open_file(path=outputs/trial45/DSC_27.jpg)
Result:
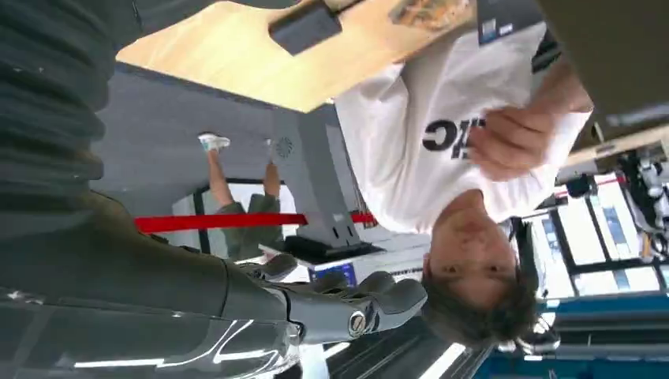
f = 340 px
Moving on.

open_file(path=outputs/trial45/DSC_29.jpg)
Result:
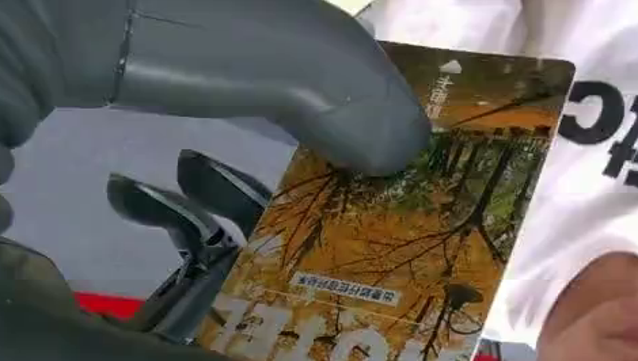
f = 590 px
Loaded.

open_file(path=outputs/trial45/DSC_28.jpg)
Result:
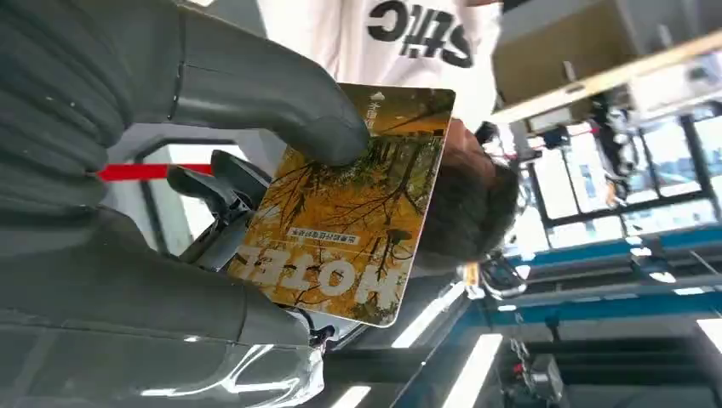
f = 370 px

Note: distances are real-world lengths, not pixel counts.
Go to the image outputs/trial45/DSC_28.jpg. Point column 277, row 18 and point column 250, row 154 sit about 0.900 metres from each other.
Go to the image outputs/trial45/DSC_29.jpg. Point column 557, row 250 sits 0.462 metres from the camera.
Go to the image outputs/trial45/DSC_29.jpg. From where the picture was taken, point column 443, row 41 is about 0.479 metres away.
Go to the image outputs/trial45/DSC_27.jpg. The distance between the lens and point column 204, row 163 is 2.891 metres.
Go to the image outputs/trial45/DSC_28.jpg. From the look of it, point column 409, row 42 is 0.555 metres from the camera.
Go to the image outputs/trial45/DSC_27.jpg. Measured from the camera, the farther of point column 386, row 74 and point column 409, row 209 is point column 409, row 209.
